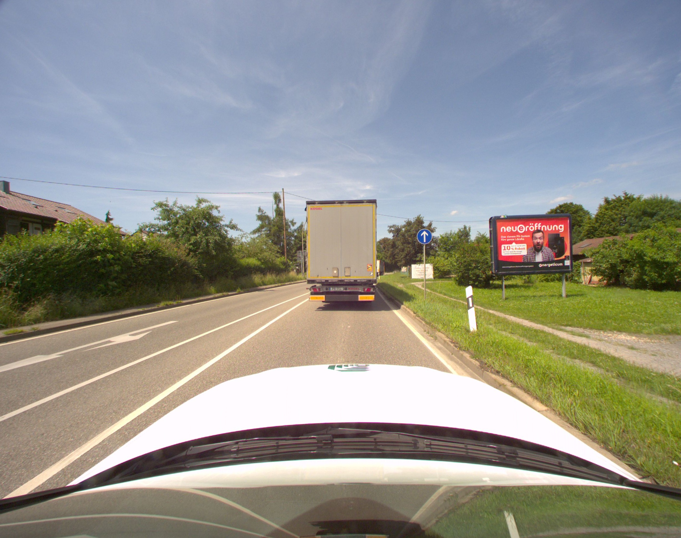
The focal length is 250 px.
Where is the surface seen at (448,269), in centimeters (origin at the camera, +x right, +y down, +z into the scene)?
(1176, 22, 2916)

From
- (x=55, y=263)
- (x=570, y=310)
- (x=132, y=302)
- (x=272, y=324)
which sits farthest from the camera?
(x=132, y=302)

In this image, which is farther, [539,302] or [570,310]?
[539,302]

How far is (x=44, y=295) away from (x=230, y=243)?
31.6 feet

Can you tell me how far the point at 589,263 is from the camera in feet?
63.6

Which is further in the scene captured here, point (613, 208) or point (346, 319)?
point (613, 208)

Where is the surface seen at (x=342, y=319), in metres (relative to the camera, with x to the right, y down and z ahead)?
(-0.09, 1.69, 8.39)

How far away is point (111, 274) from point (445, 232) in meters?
66.0

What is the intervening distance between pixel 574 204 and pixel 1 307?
67022 mm

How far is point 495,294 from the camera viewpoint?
14290 mm

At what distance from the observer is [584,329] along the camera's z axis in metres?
7.43

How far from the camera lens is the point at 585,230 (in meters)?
40.7

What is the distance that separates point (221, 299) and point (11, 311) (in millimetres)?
7173

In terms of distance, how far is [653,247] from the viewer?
12.9 meters

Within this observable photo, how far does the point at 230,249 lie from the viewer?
1843 cm

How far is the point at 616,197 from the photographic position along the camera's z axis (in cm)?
3902

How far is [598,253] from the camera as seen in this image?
16.0 meters

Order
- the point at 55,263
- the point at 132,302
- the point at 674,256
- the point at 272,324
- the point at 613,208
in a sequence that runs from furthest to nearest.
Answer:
1. the point at 613,208
2. the point at 674,256
3. the point at 132,302
4. the point at 55,263
5. the point at 272,324

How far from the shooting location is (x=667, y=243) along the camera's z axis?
539 inches

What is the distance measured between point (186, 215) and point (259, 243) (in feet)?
33.6

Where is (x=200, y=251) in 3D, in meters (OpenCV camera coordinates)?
(-8.80, -0.95, 15.48)

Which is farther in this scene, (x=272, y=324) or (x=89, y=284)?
(x=89, y=284)

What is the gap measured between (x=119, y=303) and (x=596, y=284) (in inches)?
1102
